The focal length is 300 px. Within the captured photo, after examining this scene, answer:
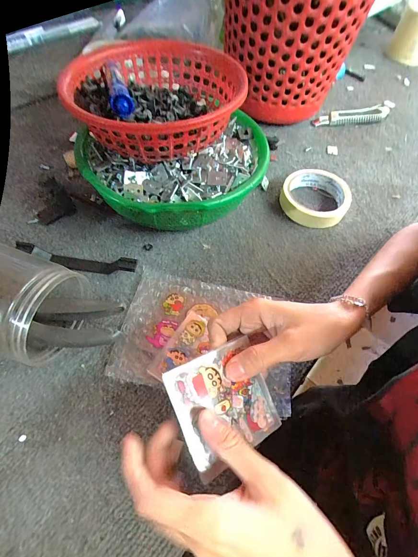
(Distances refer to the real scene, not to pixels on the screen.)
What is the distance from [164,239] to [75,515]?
0.922ft

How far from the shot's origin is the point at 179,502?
16.4cm

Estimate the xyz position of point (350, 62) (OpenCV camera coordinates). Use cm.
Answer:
(32.0, -48.8, 67.2)

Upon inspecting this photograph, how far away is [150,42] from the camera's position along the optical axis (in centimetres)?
38.9

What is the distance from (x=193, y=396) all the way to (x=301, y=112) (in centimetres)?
50.4

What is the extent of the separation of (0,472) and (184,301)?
0.21 meters

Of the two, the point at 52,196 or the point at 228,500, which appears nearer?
the point at 228,500

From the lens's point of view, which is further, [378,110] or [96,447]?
[378,110]

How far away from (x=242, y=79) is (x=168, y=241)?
0.20 m

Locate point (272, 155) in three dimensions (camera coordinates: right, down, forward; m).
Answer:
(0.105, -0.203, 0.489)

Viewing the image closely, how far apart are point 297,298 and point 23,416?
29.8 cm

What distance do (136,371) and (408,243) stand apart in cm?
32.2

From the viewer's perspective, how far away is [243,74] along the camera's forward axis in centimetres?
33.4

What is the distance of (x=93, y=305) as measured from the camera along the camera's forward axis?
0.29 metres

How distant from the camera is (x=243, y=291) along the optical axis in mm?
343

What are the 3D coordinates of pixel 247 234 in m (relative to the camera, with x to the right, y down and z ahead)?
(0.050, -0.058, 0.395)

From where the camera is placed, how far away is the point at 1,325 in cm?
24.2

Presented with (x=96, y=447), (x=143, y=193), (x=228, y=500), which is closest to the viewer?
(x=228, y=500)

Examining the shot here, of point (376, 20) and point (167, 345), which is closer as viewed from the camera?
point (167, 345)

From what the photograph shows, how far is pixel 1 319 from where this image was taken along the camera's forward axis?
0.798 feet

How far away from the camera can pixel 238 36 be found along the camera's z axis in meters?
0.45

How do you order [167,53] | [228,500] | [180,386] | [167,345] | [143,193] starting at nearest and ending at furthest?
[228,500] < [180,386] < [167,345] < [143,193] < [167,53]

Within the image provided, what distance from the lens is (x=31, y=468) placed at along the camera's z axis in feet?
0.80
